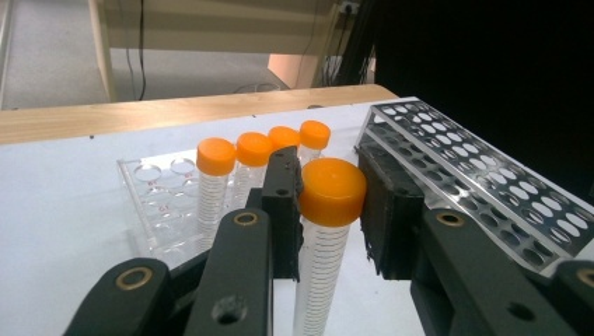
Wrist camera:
Could you work out the distance between the orange-capped tube at 283,136 and the orange cap at 215,156? approximately 4.7 cm
What's the depth of the orange cap at 215,156 in this frame? approximately 15.9 cm
What's the actual width across the orange cap at 215,156? approximately 1.9 cm
